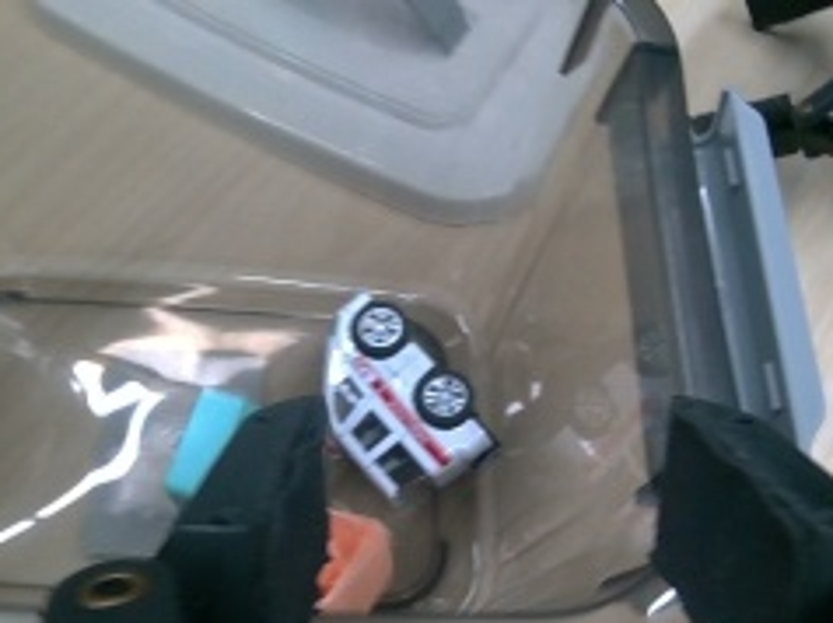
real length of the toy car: 5.7 centimetres
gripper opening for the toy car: 3.8 centimetres
